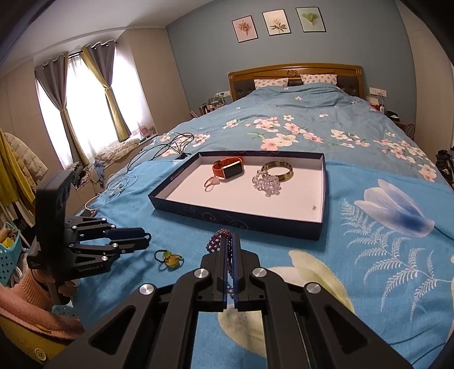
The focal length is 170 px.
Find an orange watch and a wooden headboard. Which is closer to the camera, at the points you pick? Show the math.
Orange watch: at (226, 168), depth ≈ 34.0 cm
Wooden headboard: at (349, 76), depth ≈ 127.4 cm
Comparison: 34.0 < 127.4
Answer: orange watch
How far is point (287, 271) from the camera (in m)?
0.17
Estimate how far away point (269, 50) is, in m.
1.62
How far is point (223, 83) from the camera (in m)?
2.24
